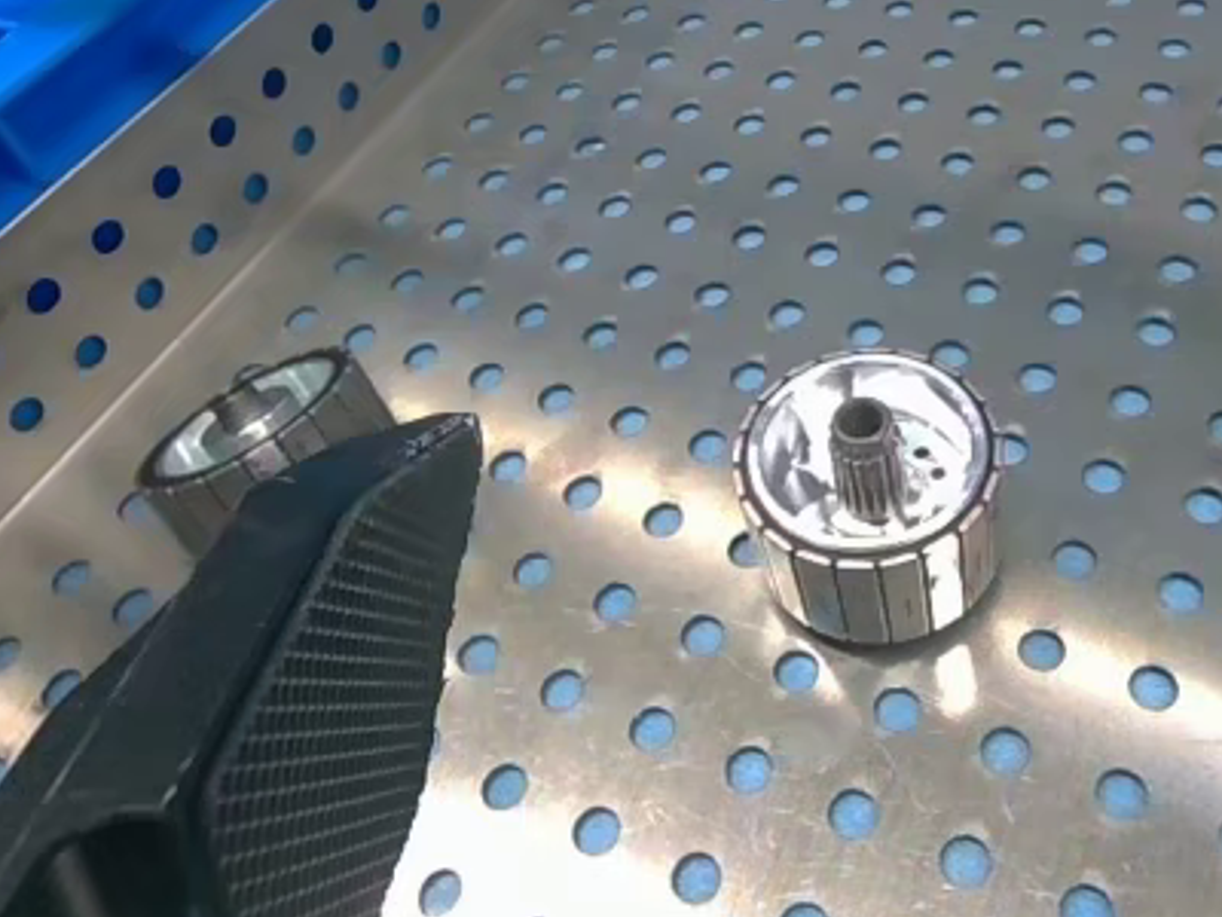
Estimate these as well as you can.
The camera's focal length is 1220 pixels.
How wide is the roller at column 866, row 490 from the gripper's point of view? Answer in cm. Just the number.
3.7
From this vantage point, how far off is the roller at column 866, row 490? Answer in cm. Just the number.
17.4
